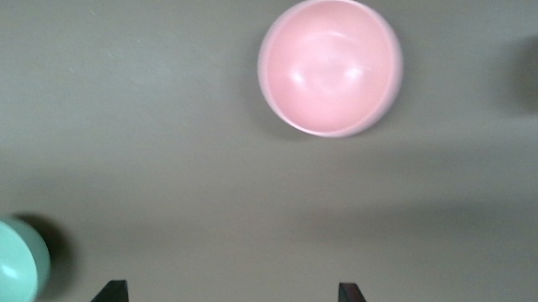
<question>Is the pink bowl near x=330, y=53 within a radius of 20 centimeters around the gripper fingertips? Write 1 for yes and 0 for no.</question>
<answer>0</answer>
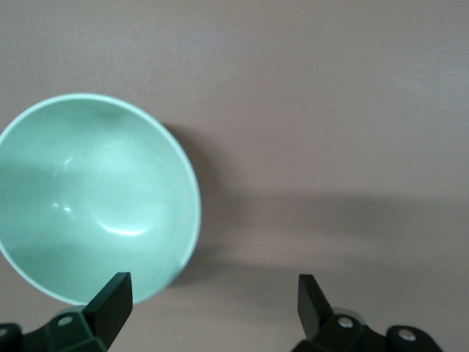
<question>Is the pale green bowl near x=100, y=197 within a radius of 7 centimeters around the gripper fingertips? Write 1 for yes and 0 for no.</question>
<answer>0</answer>
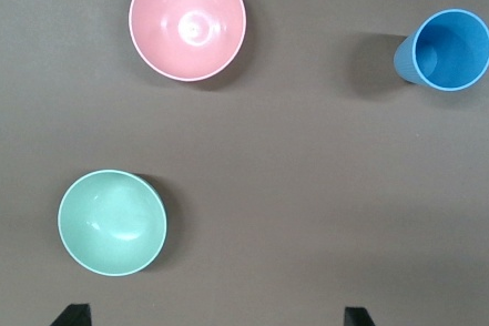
<question>Is the green bowl near x=112, y=227 within a radius of 30 centimeters around the gripper fingertips? Write 1 for yes and 0 for no.</question>
<answer>0</answer>
